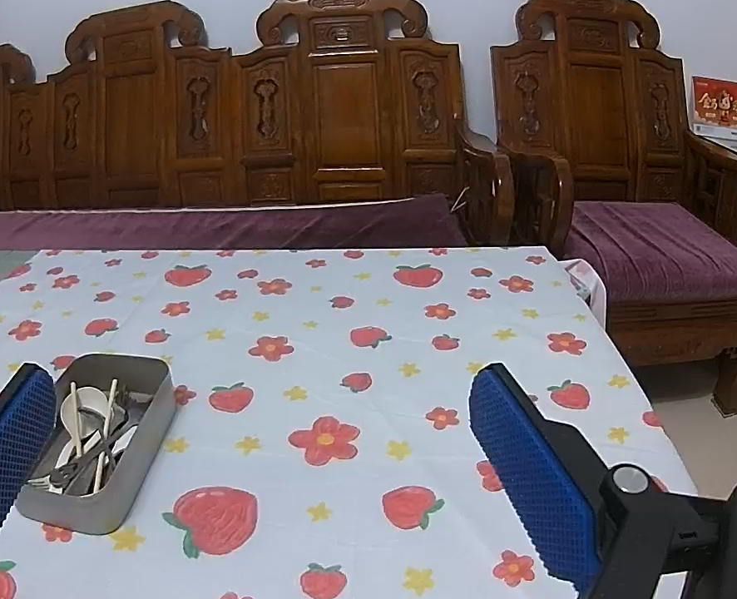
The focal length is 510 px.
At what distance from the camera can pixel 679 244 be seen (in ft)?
3.650

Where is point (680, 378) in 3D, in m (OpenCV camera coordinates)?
(0.913, 0.253, 1.275)

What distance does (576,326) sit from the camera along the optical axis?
2.217 ft

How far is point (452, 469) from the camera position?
0.465 metres

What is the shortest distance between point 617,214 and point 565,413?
39.28 inches

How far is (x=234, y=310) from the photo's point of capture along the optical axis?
728 mm

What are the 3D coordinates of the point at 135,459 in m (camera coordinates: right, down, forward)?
(-0.201, 0.150, 0.411)

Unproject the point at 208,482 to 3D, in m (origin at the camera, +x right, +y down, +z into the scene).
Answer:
(-0.141, 0.175, 0.441)

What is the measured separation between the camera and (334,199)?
1498mm

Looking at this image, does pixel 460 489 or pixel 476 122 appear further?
pixel 476 122

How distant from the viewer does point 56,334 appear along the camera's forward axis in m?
0.642

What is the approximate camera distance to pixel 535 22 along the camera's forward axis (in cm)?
135.2

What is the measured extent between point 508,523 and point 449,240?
0.887 meters

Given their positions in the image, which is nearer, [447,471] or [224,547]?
[224,547]

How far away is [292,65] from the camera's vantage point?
1.413 metres

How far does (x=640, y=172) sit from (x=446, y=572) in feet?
4.819

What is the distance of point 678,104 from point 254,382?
1.587 meters

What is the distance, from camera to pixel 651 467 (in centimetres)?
44.0

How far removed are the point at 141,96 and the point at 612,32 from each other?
60.93 inches

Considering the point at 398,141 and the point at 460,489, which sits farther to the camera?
the point at 398,141

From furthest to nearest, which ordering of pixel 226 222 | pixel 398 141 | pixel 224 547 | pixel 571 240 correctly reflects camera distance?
pixel 398 141 → pixel 226 222 → pixel 571 240 → pixel 224 547

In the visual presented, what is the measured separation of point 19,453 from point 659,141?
176.3 cm

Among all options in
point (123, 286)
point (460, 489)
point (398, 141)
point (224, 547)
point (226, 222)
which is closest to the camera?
point (224, 547)
